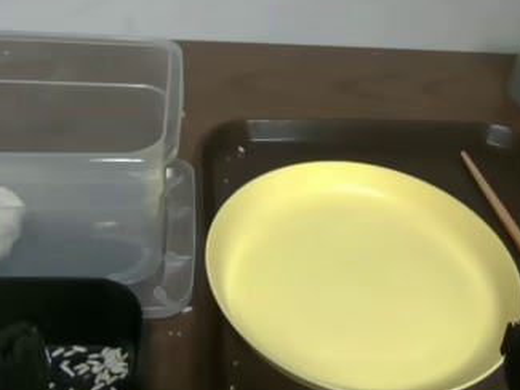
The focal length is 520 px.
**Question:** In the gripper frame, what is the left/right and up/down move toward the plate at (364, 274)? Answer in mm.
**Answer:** Right 57 millimeters; down 129 millimeters.

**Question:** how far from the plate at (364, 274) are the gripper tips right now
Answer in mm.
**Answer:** 234 millimeters.

